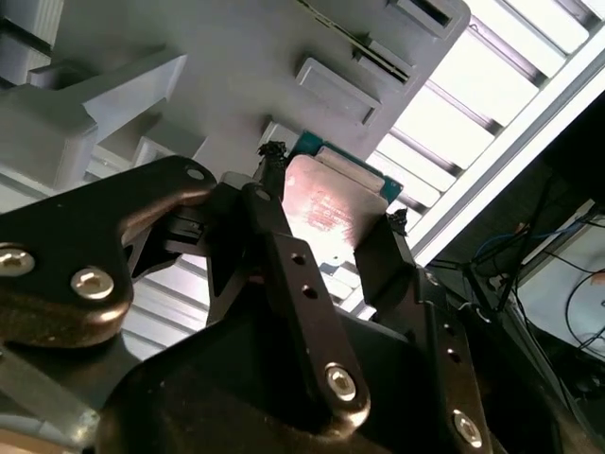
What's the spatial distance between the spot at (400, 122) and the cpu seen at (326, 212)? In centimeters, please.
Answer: about 15.3 cm
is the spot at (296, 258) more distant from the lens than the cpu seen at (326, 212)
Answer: no
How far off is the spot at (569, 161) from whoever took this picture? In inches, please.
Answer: about 42.9 in
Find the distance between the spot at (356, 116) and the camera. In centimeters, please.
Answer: about 24.9 cm
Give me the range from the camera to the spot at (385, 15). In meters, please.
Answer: about 0.227 m
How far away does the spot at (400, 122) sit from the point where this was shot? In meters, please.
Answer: about 0.268 m
